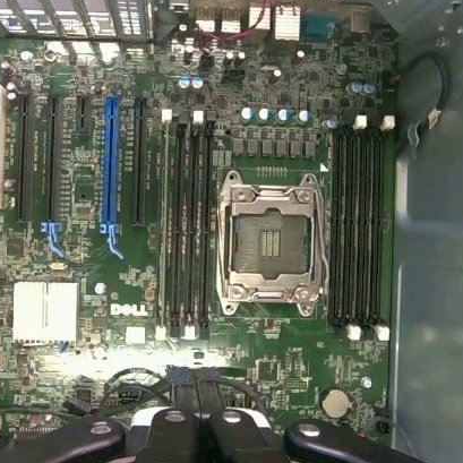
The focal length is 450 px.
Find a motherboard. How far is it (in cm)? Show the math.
Position in the image: (180, 199)
Edge pixels: (167, 371), (174, 40)
Size in pixels = √((174 - 167)² + (371 - 40)²) = 331 px
Actual size ≈ 24.0 cm
Distance = focal length · actual size / size in pixels = 450 · 24.0 / 331 = 32.6 cm
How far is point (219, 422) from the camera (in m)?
0.100
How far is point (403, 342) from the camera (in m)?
0.315
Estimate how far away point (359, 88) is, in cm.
32.4
